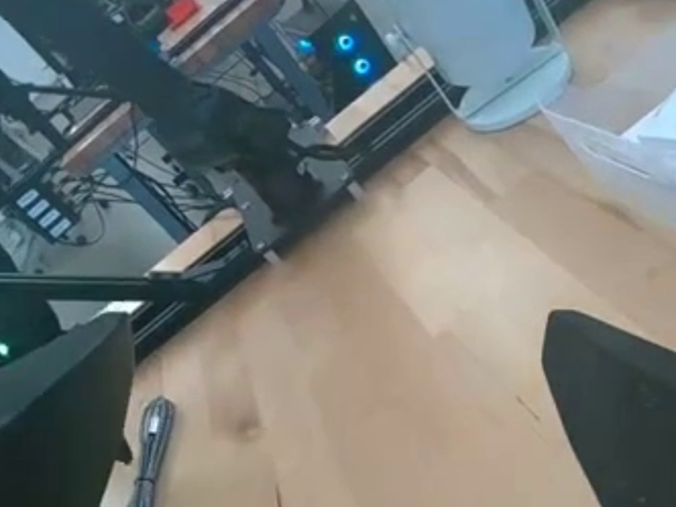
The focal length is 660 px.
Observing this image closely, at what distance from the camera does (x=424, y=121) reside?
2.210 ft

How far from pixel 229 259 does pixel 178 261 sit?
13.1 cm

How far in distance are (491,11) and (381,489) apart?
378 millimetres

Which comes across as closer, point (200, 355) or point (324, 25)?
point (200, 355)

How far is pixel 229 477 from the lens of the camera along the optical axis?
0.482 meters

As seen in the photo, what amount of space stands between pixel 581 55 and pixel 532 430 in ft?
1.242

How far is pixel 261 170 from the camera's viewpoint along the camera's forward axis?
641 millimetres

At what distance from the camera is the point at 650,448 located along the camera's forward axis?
0.295ft

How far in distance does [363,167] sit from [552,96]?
193mm

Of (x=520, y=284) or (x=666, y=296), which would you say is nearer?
(x=666, y=296)

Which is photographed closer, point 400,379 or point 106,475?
point 106,475

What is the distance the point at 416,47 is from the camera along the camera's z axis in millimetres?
579

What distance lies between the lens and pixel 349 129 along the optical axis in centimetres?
76.9

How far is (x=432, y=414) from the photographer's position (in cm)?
41.4

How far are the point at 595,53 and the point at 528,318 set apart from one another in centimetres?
29.4

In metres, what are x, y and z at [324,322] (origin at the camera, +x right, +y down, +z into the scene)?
(-0.012, 0.057, 0.550)

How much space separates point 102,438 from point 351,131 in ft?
2.160

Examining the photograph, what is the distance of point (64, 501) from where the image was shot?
0.077m

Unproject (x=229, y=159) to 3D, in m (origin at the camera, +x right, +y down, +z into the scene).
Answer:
(-0.102, -0.088, 0.611)

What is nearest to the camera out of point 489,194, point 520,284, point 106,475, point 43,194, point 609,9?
point 106,475

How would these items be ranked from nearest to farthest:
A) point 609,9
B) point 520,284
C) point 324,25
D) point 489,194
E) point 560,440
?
point 560,440 → point 520,284 → point 489,194 → point 609,9 → point 324,25

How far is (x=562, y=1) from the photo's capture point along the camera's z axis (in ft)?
2.176

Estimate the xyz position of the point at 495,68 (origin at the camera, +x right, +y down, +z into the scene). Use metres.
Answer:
(0.134, -0.159, 0.576)
